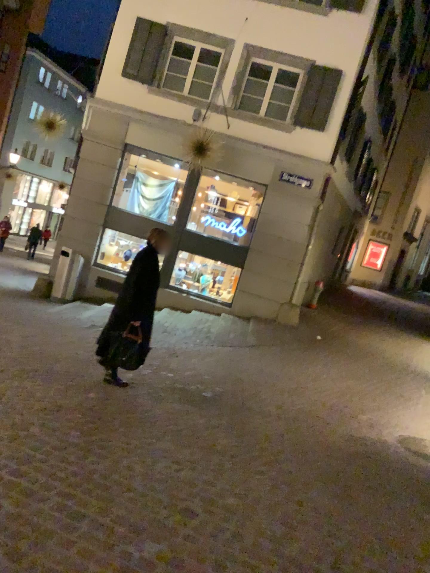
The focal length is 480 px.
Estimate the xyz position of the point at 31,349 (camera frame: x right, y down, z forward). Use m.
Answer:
(-1.89, 0.71, 4.93)

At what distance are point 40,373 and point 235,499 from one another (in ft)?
7.52

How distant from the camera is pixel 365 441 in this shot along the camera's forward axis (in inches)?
176

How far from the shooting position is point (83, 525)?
2232mm

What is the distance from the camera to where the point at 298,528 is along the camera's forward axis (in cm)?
267

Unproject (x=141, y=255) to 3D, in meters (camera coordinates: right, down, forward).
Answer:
(-0.67, -0.23, 4.38)

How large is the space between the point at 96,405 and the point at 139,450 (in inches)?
31.7

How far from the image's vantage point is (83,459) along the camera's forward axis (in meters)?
2.89

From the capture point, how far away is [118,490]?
2621mm

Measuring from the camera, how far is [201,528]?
2.44 metres

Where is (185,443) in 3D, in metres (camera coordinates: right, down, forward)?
(-0.21, 1.19, 3.49)

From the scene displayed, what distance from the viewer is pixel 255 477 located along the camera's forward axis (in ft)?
10.5

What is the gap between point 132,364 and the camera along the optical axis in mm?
4531

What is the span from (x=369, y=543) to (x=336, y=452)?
51.4 inches

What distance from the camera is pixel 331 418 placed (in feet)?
16.1
